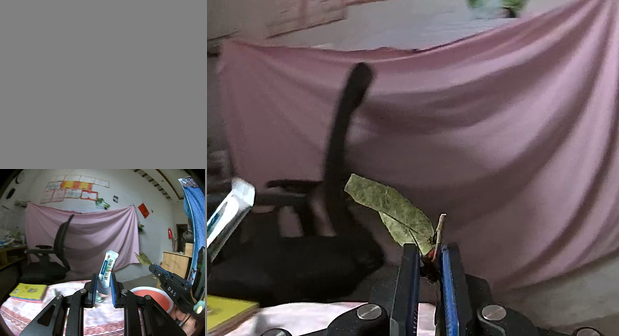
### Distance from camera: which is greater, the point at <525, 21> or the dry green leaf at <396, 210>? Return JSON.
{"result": "point at <525, 21>"}

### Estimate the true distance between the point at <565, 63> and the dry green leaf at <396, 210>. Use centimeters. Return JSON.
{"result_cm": 117.8}

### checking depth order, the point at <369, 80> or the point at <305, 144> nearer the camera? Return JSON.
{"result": "point at <369, 80>"}

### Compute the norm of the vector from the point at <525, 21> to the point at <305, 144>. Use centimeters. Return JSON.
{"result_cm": 97.9}

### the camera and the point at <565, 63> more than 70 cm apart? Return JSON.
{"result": true}

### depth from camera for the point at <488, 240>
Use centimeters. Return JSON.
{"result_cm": 106.8}

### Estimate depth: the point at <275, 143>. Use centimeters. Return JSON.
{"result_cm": 112.6}

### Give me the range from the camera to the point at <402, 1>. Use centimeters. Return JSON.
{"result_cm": 116.7}

